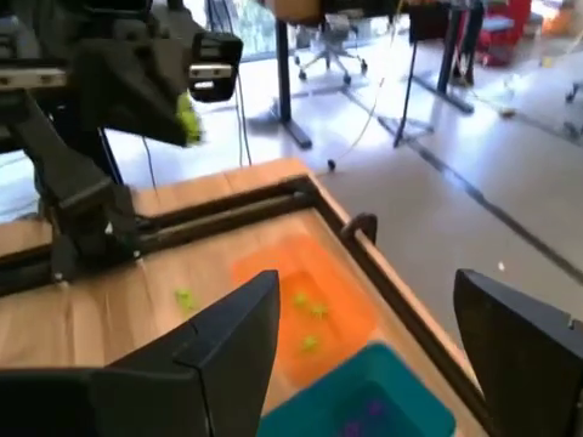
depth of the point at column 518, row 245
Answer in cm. 183.3 cm.
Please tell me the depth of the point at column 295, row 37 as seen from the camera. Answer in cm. About 354.5 cm.
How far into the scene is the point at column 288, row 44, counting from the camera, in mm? About 2580 mm from the camera.
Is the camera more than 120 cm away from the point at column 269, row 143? yep
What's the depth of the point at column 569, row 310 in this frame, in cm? 152.7 cm or so.
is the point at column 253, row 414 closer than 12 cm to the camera yep
